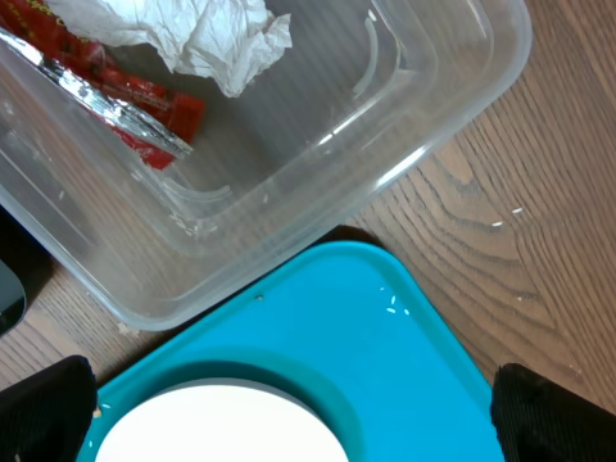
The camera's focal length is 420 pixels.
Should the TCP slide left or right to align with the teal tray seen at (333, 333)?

right

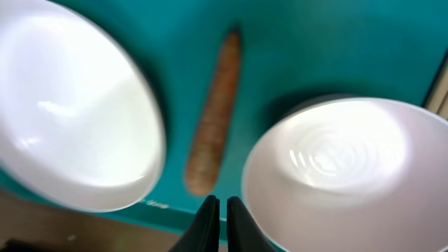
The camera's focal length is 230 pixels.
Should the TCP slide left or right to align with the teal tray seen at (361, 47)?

right

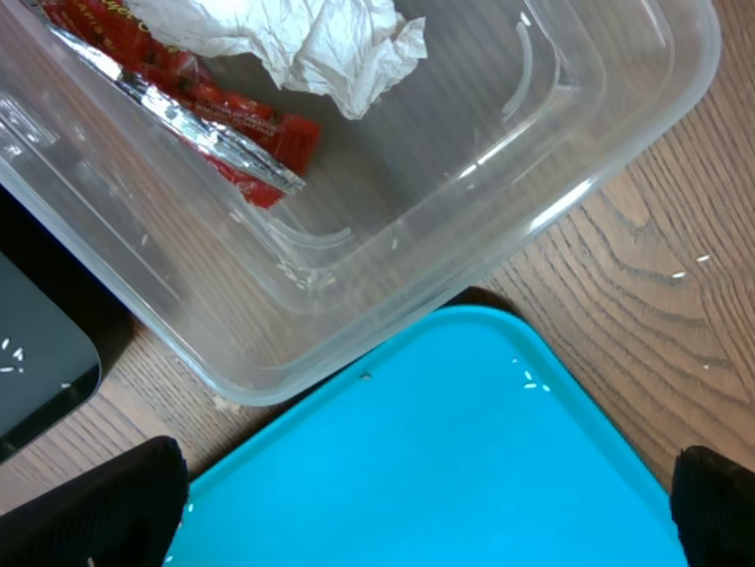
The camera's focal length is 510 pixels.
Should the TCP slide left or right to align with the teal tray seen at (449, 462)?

right

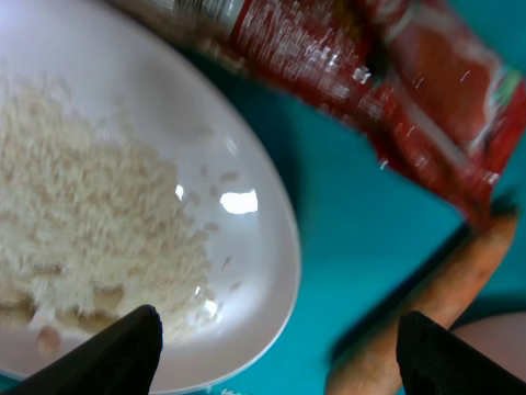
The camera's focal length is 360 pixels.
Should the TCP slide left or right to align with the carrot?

right

